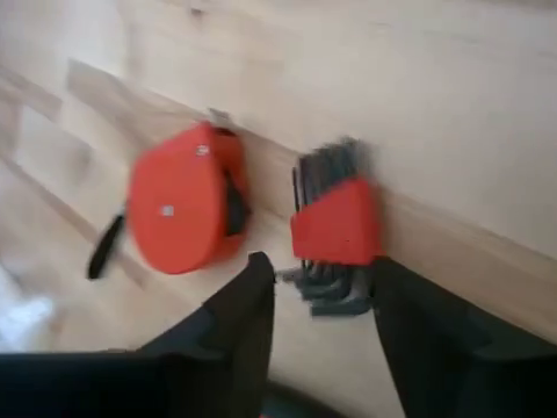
Prompt: How long would a straight line from point (414,79) to the red tape measure at (183,214) be?
Response: 4.0 in

Prompt: What is the depth value of the red tape measure at (183,214)?
Response: 6.1 in

Prompt: is point (335,143) further away than 8.8 in from cam
Response: Nope

Prompt: Estimate the true distance between point (168,107) and point (15,185).
Response: 6.8 in

Prompt: What distance is point (446,86) from the camera at?
Response: 4.8 in

Prompt: From the viewpoint of this shot, is point (323,278) under 3 in away?
Response: Nope

